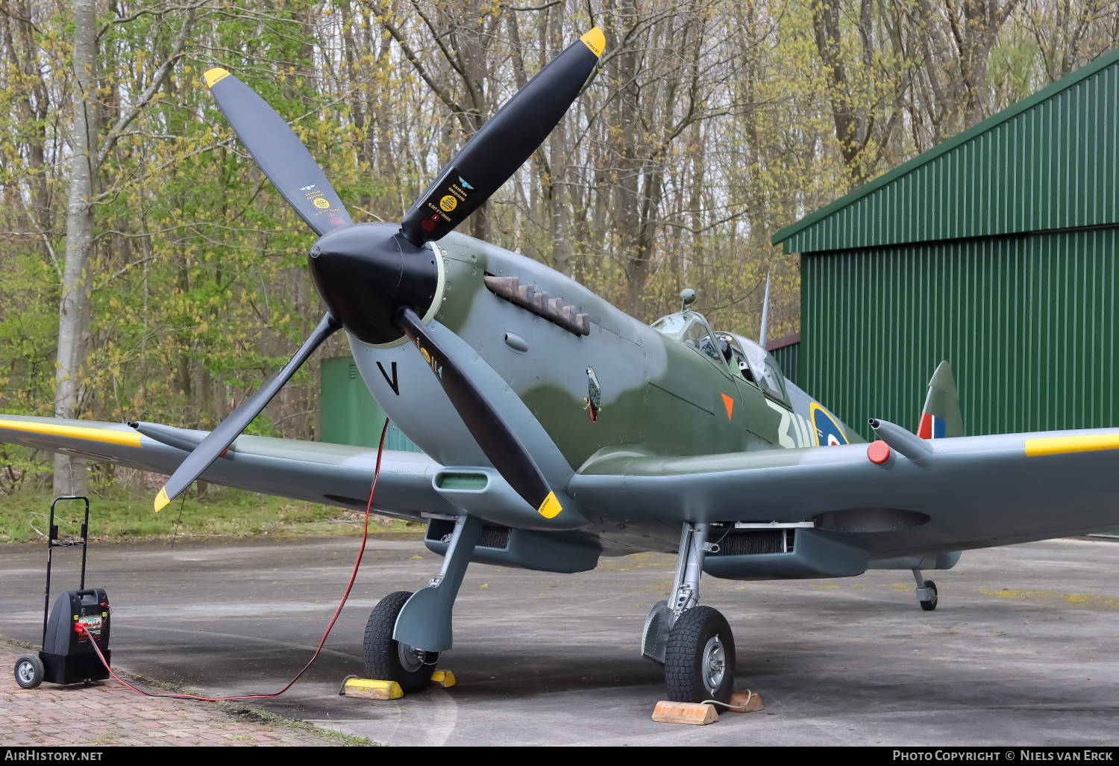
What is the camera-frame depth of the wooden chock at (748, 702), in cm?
669.1
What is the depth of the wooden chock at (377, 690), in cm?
697.7
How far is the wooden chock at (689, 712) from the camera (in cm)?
626.2
